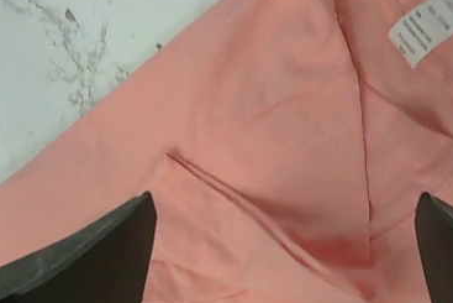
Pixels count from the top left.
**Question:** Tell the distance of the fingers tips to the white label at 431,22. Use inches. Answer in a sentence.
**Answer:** Measured from the fingertips, the white label at 431,22 is 6.5 inches away.

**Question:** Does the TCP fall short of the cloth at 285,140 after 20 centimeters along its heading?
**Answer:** No

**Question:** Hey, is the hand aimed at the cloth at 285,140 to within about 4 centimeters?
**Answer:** No

